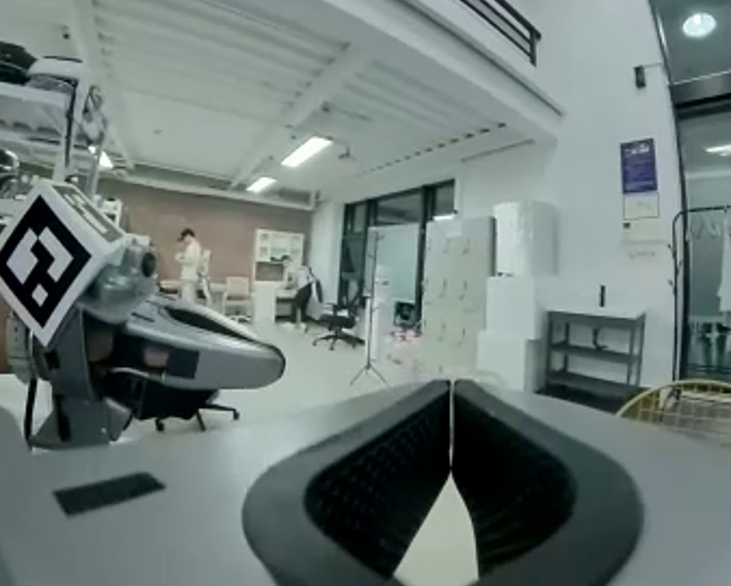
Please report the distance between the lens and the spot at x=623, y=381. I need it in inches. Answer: 80.6 inches
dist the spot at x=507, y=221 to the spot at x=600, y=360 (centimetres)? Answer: 142.6 centimetres
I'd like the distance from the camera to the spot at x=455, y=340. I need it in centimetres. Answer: 317.7 centimetres
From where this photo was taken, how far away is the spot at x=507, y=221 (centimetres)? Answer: 263.2 centimetres
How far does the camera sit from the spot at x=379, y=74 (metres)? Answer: 2.285 metres
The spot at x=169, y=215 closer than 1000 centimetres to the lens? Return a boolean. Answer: true
